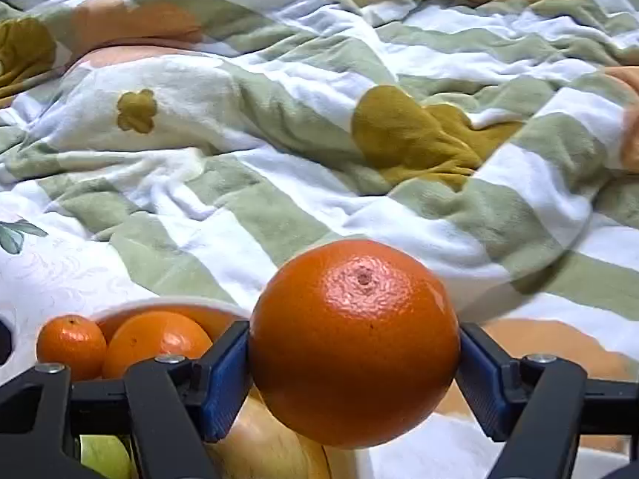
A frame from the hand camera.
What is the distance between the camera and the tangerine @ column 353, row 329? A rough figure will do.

11 cm

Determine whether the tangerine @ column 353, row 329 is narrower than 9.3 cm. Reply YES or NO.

YES

